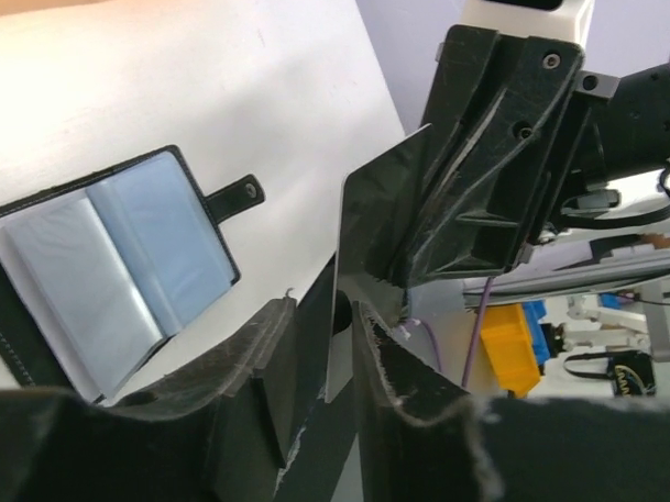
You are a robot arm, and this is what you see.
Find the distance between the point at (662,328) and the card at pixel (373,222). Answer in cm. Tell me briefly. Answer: Roughly 86.1 cm in a straight line.
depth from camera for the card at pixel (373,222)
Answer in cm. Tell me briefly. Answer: I'd say 17.3 cm.
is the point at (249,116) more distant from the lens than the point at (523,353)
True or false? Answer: False
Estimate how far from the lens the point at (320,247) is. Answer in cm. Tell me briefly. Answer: The point at (320,247) sits about 46.4 cm away.
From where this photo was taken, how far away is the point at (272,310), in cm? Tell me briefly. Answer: It's about 12.8 cm away.
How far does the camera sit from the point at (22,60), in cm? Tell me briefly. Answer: It's roughly 24.2 cm from the lens.
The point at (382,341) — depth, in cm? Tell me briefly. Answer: Looks like 10.3 cm.
